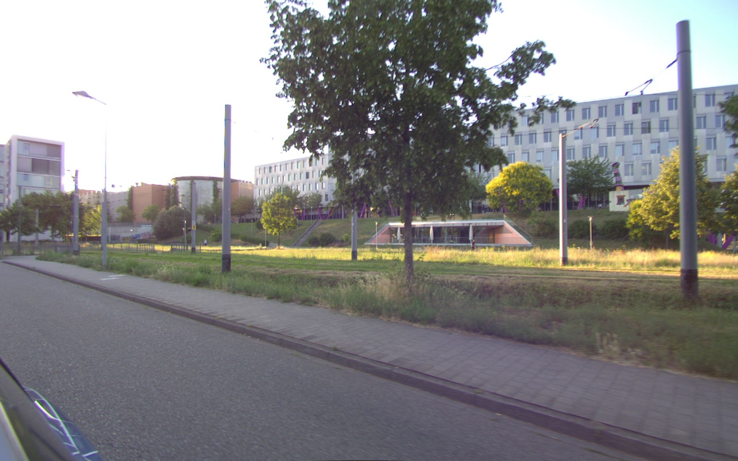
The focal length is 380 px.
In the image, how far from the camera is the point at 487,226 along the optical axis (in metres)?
66.8

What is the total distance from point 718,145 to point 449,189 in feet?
275

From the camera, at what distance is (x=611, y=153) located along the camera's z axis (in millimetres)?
71847

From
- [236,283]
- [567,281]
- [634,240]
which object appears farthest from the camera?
[634,240]

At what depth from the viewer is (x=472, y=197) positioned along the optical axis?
747 centimetres

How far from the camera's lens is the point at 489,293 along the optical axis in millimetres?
10139

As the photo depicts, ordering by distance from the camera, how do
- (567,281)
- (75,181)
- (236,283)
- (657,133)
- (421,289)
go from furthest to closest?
1. (657,133)
2. (75,181)
3. (236,283)
4. (567,281)
5. (421,289)

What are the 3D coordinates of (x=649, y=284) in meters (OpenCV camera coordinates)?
(7.56, 1.41, 10.14)

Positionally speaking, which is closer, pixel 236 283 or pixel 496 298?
pixel 496 298

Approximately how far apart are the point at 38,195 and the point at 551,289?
9985 cm

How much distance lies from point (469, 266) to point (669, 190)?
993 inches

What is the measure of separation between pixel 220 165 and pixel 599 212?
197ft

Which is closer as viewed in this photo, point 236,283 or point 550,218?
point 236,283

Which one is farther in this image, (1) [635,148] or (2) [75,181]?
(1) [635,148]

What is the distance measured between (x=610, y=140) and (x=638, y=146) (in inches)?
178

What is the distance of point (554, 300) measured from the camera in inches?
371

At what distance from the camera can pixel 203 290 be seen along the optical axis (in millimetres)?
10534

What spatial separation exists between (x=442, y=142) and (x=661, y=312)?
541 cm

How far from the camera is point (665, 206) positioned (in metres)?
31.4

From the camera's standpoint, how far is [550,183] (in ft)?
203

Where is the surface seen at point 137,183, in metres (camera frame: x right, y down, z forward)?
(-18.55, -3.68, 31.49)

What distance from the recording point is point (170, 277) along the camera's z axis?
12.7m

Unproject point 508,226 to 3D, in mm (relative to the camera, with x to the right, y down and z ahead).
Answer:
(23721, -375, 62631)
